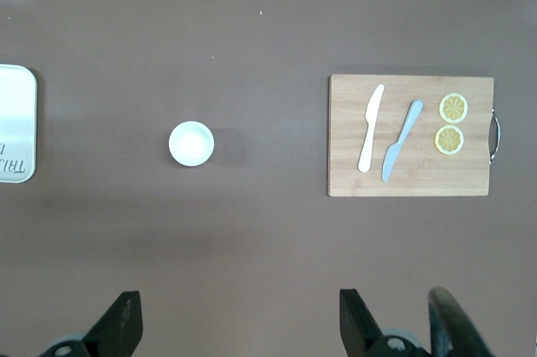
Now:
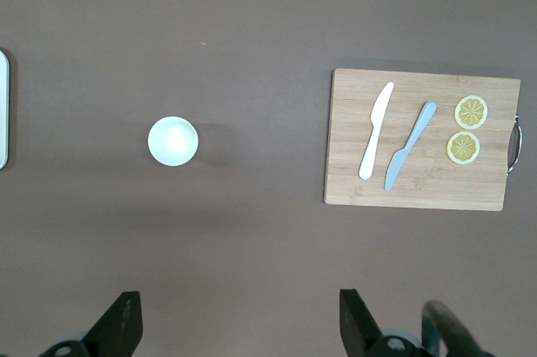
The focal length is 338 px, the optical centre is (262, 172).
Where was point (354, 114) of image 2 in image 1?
[351, 114]
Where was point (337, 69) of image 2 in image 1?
[333, 75]
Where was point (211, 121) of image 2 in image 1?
[223, 126]
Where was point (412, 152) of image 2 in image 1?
[405, 146]
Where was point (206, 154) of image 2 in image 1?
[219, 156]
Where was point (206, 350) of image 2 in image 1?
[225, 342]
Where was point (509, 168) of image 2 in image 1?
[491, 157]
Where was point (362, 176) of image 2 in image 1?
[361, 170]
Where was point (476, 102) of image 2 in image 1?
[457, 98]
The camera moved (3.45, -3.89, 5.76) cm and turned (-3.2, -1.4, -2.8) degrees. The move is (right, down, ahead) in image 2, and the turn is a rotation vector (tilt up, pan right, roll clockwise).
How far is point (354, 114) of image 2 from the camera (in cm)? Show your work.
In image 1: (351, 114)
Lens distortion: small
Corrected for the turn = (351, 114) rotated by (3.2, 1.4, 2.8) degrees = (364, 99)
Shift in y = 99 - 114 = -15 px
Pixels from centre = 99 - 172 = -73 px
Depth = (focal length · move down - pixels from centre · move ahead) / shift = (338 · (-3.89) - (-73) · 5.76) / (-15) = (-1314.82 - (-420.48)) / (-15) = -894.34 / (-15) = 59.6 cm
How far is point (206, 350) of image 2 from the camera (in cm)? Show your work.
In image 1: (225, 342)
Lens distortion: small
Corrected for the turn = (225, 342) rotated by (3.2, 1.4, 2.8) degrees = (227, 317)
Shift in y = 317 - 350 = -33 px
Pixels from centre = 317 - 172 = 145 px
Depth = (focal length · move down - pixels from centre · move ahead) / shift = (338 · (-3.89) - 145 · 5.76) / (-33) = (-1314.82 - 835.2) / (-33) = -2150.02 / (-33) = 65.2 cm
